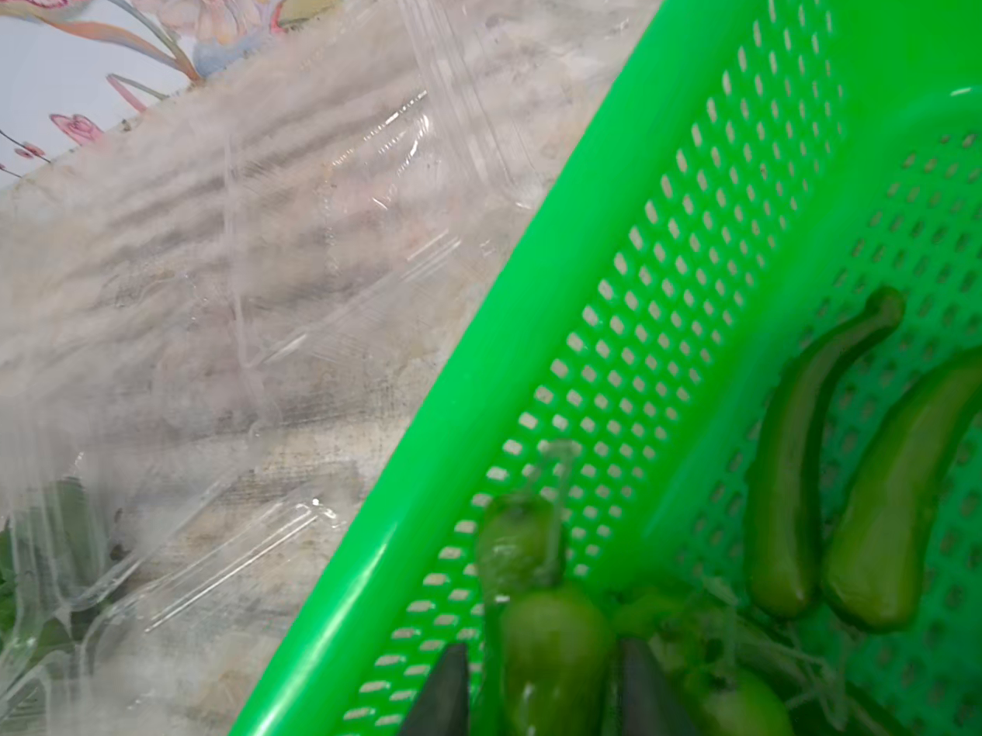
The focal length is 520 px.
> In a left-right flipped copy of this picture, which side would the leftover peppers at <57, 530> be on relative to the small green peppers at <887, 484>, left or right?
right
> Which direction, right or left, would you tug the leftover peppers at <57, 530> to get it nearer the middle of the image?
right
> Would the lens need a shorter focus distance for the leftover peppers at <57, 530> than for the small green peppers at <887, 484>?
no
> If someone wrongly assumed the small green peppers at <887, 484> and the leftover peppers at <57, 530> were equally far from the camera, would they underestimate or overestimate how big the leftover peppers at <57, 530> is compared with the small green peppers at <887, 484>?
underestimate
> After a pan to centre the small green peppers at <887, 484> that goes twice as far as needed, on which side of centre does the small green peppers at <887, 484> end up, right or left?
left
